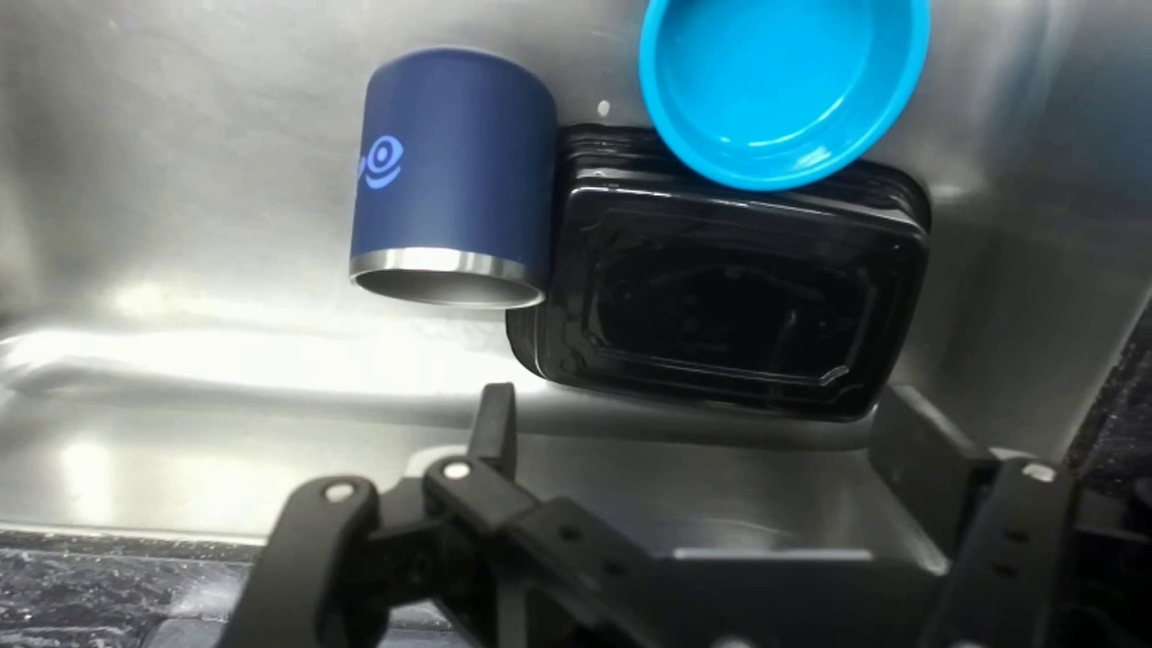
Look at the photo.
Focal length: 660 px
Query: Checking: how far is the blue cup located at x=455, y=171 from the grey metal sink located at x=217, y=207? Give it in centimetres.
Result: About 17.3cm.
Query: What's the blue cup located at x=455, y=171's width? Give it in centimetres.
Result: About 8.2cm.
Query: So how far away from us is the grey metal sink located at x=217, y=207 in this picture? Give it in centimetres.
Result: About 35.6cm.
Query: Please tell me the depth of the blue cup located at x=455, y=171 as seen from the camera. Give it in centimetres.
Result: About 26.3cm.
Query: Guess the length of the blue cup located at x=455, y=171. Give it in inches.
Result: About 4.8in.
